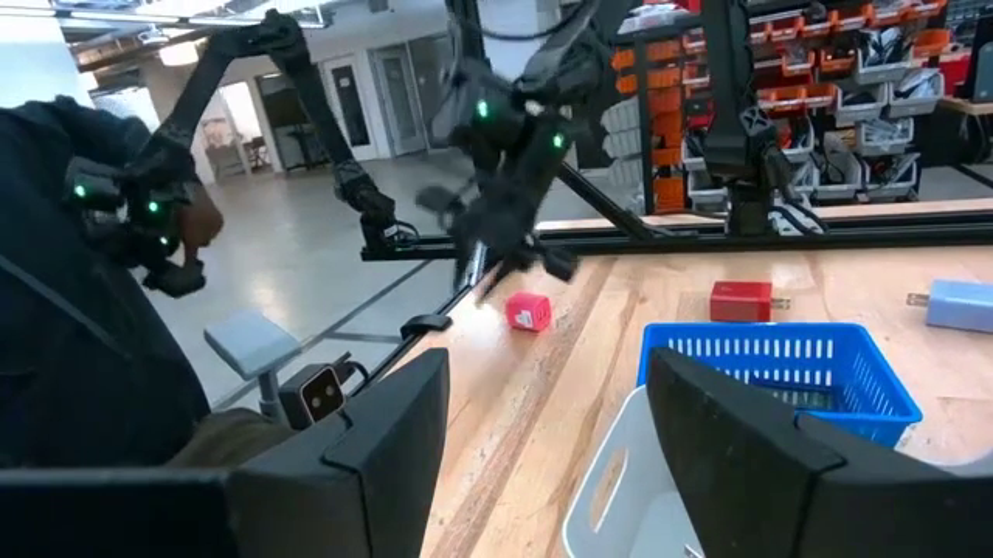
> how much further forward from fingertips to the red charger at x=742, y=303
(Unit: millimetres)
In the gripper's forward direction, the gap from the tips to the red charger at x=742, y=303 measures 343mm.
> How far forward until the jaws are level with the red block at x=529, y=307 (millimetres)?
The approach depth from the fingertips to the red block at x=529, y=307 is about 396mm.
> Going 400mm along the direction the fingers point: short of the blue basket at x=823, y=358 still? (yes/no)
no
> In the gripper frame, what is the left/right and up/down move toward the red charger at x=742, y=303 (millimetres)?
The alignment correction needed for the red charger at x=742, y=303 in the gripper's own frame is 222mm to the right and 130mm down.
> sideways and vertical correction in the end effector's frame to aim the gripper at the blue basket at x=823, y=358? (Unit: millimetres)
To center the blue basket at x=823, y=358 on the tool axis, the gripper moves 225mm to the right and 124mm down.
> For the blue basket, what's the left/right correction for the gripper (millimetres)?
The lateral offset of the blue basket from the gripper fingertips is 225mm to the right.
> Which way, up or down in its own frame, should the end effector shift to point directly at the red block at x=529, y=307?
In the end effector's frame, pointing straight at the red block at x=529, y=307 requires the gripper to move down.
